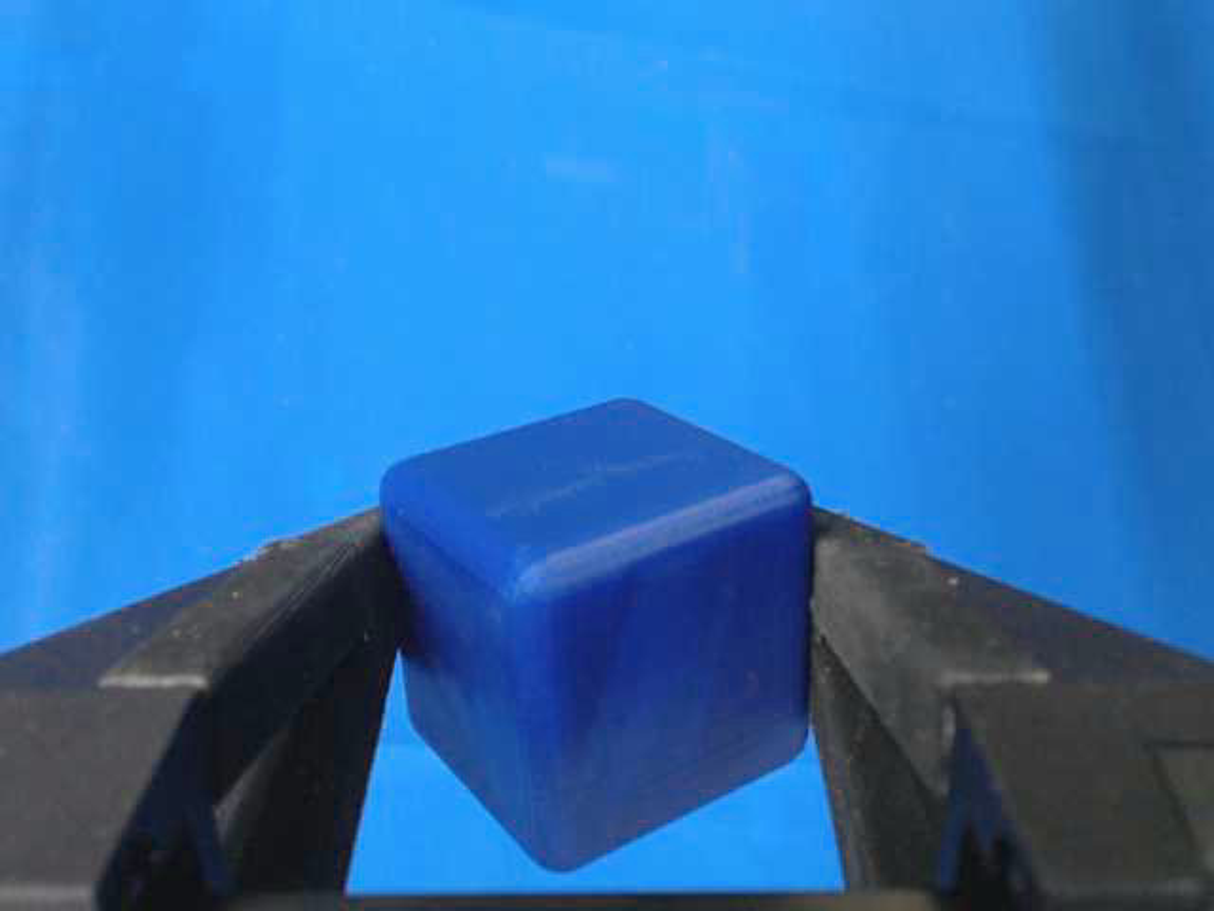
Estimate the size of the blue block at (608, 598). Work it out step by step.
Physical size ~ 5.1 cm
Edges: (583, 411), (640, 834)
Apparent size = sqrt((640 - 583)**2 + (834 - 411)**2) = 427 px
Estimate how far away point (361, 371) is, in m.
0.411
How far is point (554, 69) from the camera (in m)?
0.467
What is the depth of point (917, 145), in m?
0.491
